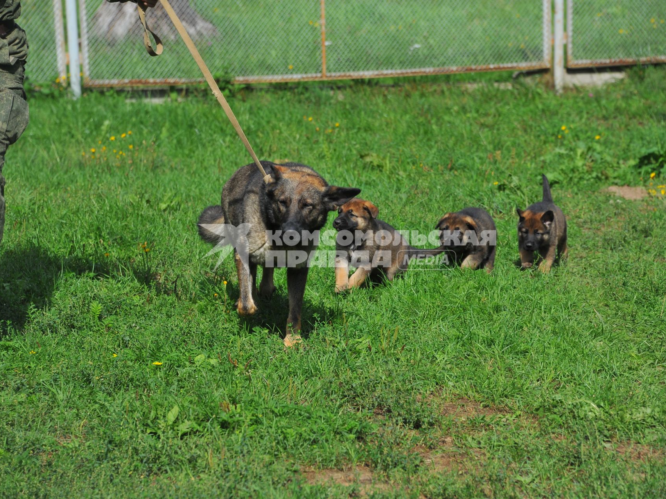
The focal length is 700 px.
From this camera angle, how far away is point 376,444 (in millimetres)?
3971

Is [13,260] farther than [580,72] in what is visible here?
No

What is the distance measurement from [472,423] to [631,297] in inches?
99.8

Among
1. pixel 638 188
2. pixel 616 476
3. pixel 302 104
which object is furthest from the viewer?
pixel 302 104

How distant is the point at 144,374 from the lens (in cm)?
465

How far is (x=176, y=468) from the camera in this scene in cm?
372

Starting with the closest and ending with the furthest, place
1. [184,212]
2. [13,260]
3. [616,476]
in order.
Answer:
[616,476], [13,260], [184,212]

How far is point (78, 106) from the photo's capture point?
10.9 meters

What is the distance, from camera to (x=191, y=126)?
10393 mm

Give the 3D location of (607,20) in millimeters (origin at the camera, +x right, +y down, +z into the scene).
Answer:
(4917, -4105, 12339)

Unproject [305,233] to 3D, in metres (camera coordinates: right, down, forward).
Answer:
(-0.20, -0.12, 5.00)

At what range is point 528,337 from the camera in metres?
5.33

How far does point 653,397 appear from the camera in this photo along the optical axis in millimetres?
4427

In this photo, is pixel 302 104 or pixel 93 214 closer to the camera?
pixel 93 214

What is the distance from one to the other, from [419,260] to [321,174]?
2405 millimetres

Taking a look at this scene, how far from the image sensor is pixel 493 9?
490 inches

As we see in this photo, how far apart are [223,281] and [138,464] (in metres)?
2.60

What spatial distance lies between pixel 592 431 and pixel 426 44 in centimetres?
932

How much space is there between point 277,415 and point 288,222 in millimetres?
1355

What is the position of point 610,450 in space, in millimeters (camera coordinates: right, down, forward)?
(1584, 1148, 3941)

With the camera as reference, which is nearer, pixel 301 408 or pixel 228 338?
pixel 301 408

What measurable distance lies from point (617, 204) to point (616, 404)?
181 inches

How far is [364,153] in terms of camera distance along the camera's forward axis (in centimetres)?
927
